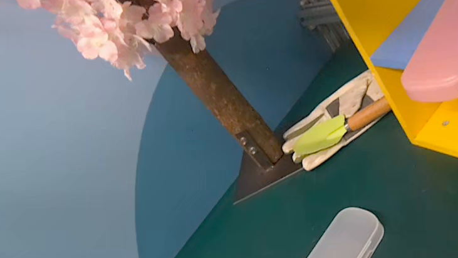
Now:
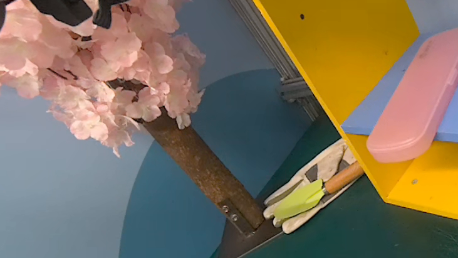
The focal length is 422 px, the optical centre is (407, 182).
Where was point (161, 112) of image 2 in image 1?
[173, 32]
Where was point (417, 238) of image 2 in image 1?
[448, 184]
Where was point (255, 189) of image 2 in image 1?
[273, 122]
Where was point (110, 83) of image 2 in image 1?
out of view
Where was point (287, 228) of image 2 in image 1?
[307, 165]
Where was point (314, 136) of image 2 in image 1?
[335, 68]
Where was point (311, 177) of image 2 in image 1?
[333, 112]
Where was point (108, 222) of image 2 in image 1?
[123, 148]
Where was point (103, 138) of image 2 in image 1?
[112, 58]
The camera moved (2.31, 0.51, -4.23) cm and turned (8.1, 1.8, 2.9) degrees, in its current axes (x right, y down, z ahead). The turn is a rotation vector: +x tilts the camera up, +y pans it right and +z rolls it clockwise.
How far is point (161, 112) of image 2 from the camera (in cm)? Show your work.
In image 1: (173, 32)
Lens distortion: small, but non-square pixels can throw off triangulation
Estimated depth ≈ 59.0 cm
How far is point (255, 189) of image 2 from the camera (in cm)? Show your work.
In image 1: (273, 122)
Lens distortion: small
Corrected for the turn = (273, 122) rotated by (-8.1, -1.8, -2.9) degrees = (258, 189)
Shift in x = 258 − 255 = 3 px, too small to triangulate
Estimated depth ≈ 85.8 cm
